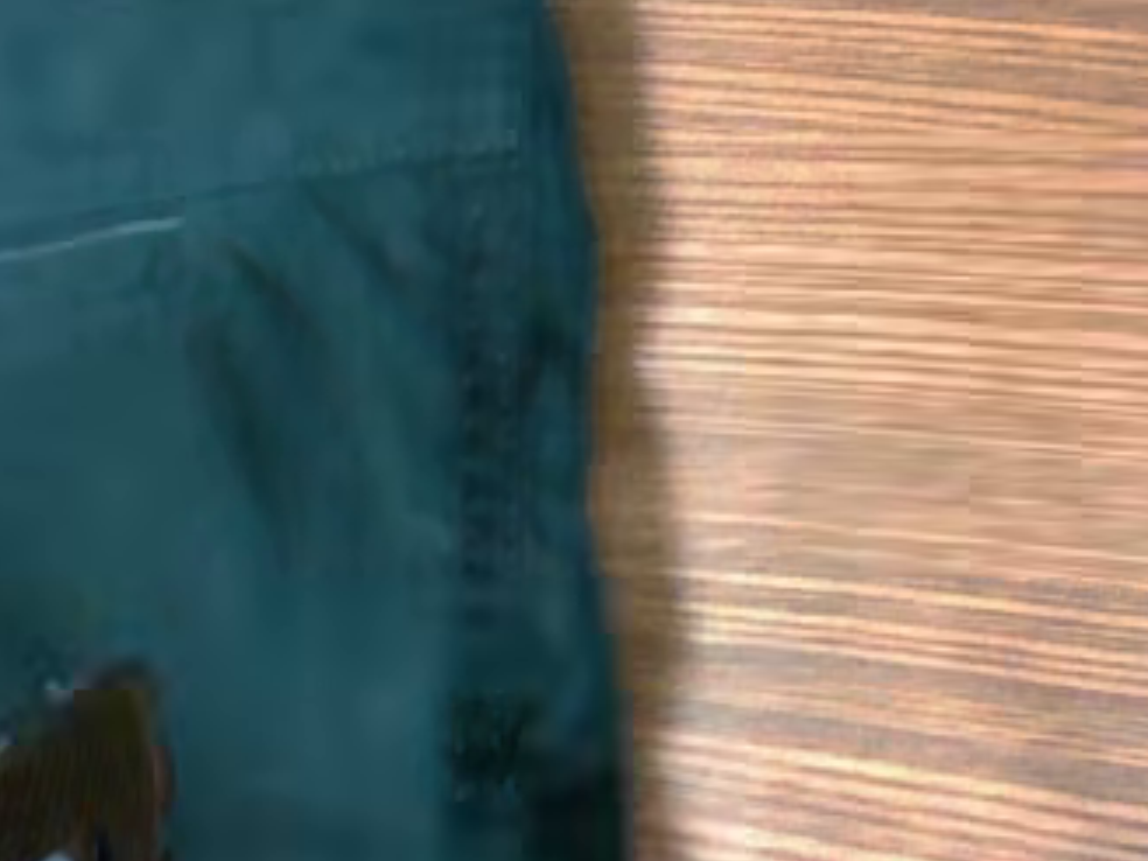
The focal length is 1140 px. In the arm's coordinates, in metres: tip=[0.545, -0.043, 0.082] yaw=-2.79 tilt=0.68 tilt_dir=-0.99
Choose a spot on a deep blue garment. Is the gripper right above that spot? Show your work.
Deep blue garment: at (110, 295)
Where the gripper would land: (837, 654)
Gap right in the image ≈ -0.140 m
Gap up in the image ≈ 0.063 m
Image right, in the arm's axes = (cos(yaw), sin(yaw)) = (cos(-2.79), sin(-2.79)) = (-0.939, -0.344)
Image up, in the arm's axes = (-sin(yaw), cos(yaw)) = (0.344, -0.939)
Move = gap right × image right + gap up × image up = -0.140 × (-0.939, -0.344) + 0.063 × (0.344, -0.939) = (0.153, -0.011) m
Target = tip + move = (0.545, -0.043) + (0.153, -0.011) = (0.698, -0.054) m
Length of the move = √(0.153² + (-0.011)²) = 0.153 m
Lined up (within 0.02 m)? 0.153 ≥ 0.02, so no
